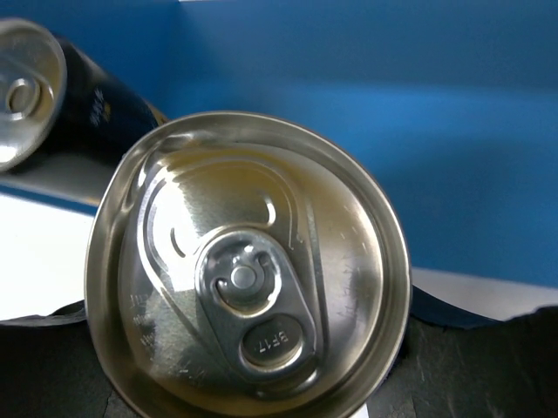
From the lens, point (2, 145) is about eleven centimetres away.
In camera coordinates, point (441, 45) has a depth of twenty-three centimetres.
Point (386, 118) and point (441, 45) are seven centimetres apart.
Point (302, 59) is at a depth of twenty-six centimetres.
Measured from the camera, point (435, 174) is twenty-two centimetres away.
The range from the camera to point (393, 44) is twenty-four centimetres.
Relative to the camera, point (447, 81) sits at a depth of twenty-three centimetres.
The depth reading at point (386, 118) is twenty-three centimetres.
